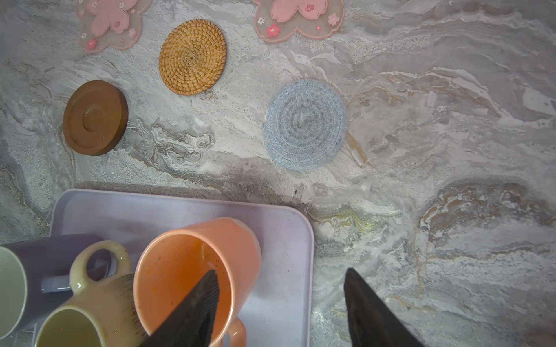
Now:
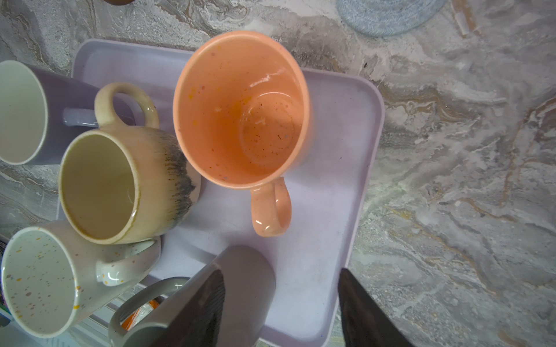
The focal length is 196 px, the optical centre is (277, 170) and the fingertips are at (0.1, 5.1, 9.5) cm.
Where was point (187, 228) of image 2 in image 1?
out of view
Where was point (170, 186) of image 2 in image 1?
[137, 339]
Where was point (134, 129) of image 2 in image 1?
[104, 287]
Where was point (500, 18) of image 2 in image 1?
[381, 152]
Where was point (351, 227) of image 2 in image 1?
[306, 334]
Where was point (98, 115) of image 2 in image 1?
[72, 284]
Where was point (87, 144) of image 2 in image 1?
[61, 318]
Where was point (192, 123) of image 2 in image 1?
[151, 291]
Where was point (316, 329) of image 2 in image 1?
out of view
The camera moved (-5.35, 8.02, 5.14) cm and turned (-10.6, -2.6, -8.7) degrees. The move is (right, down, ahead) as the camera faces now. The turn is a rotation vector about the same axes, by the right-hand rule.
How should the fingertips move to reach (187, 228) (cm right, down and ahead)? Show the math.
In image 1: out of view, so can't triangulate
Estimated depth ≈ 24.0 cm
Right of the camera ≈ -11.1 cm
Down from the camera ≈ 6.7 cm
Offset = (right, down, depth) - fingertips = (-11.1, 6.7, 24.0) - (0.1, 5.1, 9.5) = (-11.2, 1.6, 14.5) cm
Would the fingertips close on that exact spot? no
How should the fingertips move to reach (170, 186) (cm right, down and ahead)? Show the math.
In image 1: (137, 339)
Lens distortion: small, but non-square pixels can throw off triangulation
Estimated depth ≈ 16.6 cm
Right of the camera = (x - centre x) · depth / focal length = (170 - 277) · 16.6 / 196 = -9.1 cm
Down from the camera = (y - centre y) · depth / focal length = (186 - 170) · 16.6 / 196 = 1.4 cm
Offset = (right, down, depth) - fingertips = (-9.1, 1.4, 16.6) - (0.1, 5.1, 9.5) = (-9.2, -3.7, 7.1) cm
Would the fingertips close on that exact spot? no
